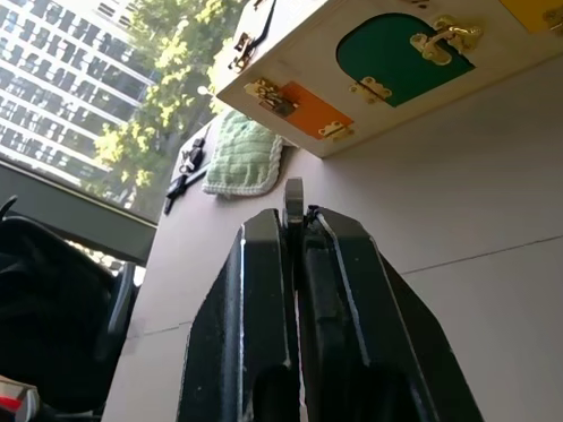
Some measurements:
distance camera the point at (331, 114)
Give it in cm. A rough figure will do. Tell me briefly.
From the lens, the point at (331, 114) is about 38 centimetres away.
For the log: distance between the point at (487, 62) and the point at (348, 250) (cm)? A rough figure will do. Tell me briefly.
Taking depth into account, the point at (487, 62) and the point at (348, 250) are 27 centimetres apart.
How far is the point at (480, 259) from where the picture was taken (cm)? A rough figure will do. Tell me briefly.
Relative to the camera, the point at (480, 259) sits at a depth of 28 centimetres.
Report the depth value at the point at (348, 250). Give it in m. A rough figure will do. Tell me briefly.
In this image, the depth of the point at (348, 250) is roughly 0.07 metres.
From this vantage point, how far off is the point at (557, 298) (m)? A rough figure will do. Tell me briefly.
The camera sees the point at (557, 298) at a depth of 0.24 metres.
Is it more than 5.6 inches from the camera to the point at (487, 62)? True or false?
true
